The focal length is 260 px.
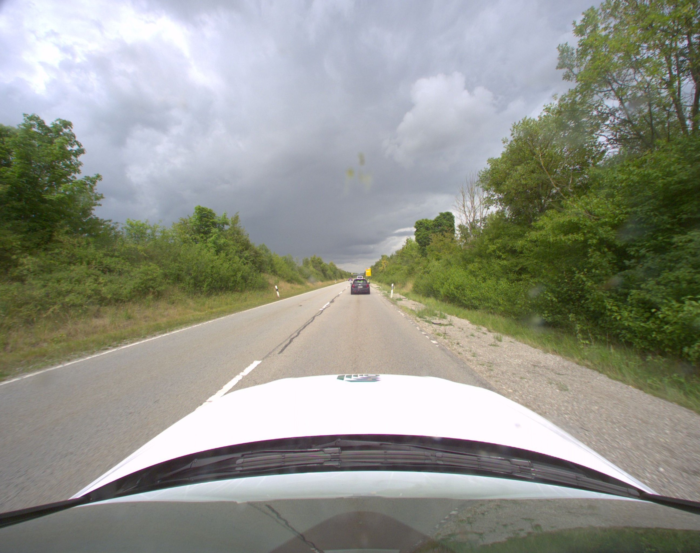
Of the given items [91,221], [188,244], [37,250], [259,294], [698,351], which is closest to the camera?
[698,351]

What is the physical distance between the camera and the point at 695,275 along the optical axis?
4.07m

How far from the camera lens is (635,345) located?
4.84m

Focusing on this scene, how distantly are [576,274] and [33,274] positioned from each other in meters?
16.9

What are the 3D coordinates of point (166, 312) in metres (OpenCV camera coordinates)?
(-8.92, 1.76, 12.41)

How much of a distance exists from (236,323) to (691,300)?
10.8m

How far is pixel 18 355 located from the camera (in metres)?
6.27

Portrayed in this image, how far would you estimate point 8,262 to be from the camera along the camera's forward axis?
30.9 feet

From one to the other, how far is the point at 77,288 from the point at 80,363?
7.12 meters

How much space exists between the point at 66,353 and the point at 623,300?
12.2 metres

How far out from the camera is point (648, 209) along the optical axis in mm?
5642

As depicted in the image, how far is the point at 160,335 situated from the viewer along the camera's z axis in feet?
24.3

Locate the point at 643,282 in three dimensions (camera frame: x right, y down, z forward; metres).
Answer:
(5.48, 0.14, 4.98)

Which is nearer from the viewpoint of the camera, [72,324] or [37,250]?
[72,324]

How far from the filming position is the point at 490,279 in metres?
11.4

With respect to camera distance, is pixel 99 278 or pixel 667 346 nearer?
pixel 667 346

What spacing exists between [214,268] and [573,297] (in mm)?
19289

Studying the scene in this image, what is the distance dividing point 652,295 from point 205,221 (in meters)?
24.5

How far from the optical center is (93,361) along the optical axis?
5043 mm

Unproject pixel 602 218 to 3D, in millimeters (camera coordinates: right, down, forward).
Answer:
(5406, -1214, 5710)

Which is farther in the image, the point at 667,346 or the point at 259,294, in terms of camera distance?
the point at 259,294

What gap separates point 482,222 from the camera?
19.6m

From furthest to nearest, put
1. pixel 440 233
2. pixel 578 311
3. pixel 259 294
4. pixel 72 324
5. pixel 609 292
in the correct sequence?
pixel 440 233 > pixel 259 294 > pixel 72 324 > pixel 578 311 > pixel 609 292
